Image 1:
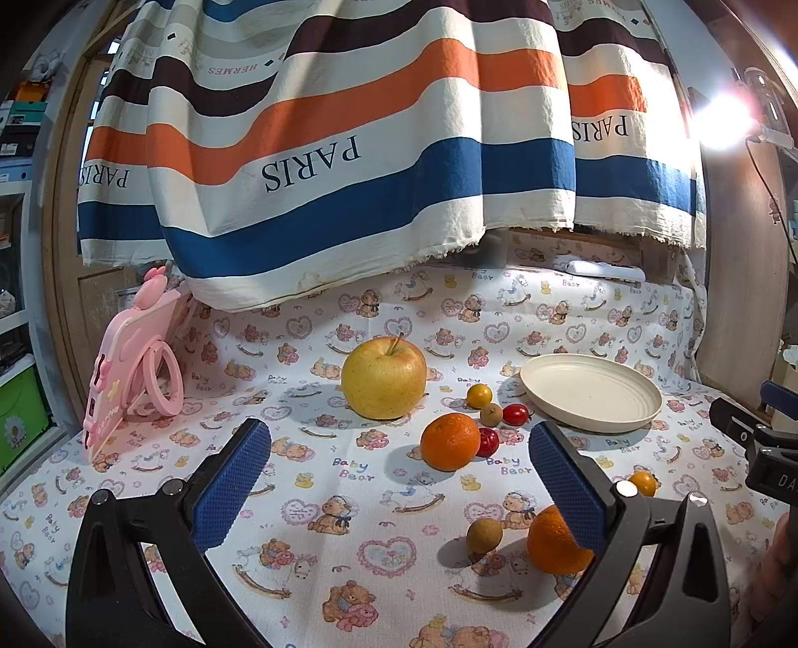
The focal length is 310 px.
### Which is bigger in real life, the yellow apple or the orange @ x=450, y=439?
The yellow apple

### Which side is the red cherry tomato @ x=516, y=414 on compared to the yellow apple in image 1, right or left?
Right

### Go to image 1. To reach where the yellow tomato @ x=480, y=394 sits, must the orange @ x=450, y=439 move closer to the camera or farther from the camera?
Farther

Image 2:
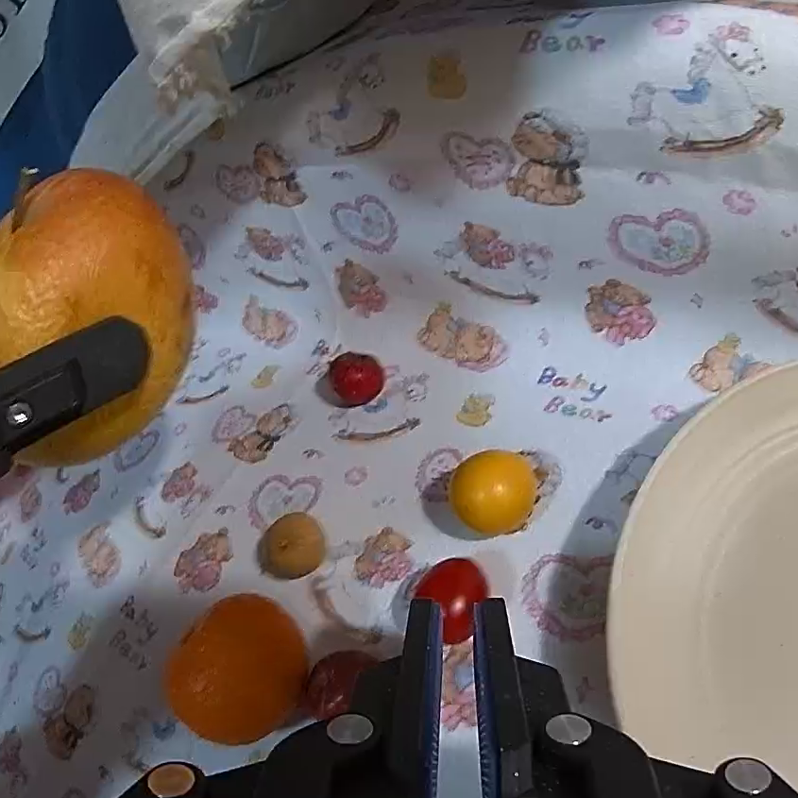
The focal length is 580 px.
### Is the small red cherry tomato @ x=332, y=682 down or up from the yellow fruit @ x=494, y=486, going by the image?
Down

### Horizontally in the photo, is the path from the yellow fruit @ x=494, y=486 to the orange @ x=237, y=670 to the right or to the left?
Left

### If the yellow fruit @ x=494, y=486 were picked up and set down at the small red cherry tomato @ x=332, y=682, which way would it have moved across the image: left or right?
Left

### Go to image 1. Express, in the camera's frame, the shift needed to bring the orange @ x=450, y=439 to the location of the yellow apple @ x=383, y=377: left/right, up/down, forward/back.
Left: 53 mm, up: 40 mm, forward: 63 mm

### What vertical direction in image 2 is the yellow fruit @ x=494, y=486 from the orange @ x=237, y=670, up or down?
Up

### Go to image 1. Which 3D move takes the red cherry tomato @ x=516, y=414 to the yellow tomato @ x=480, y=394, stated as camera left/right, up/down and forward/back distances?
Left: 31 mm, up: 16 mm, forward: 33 mm

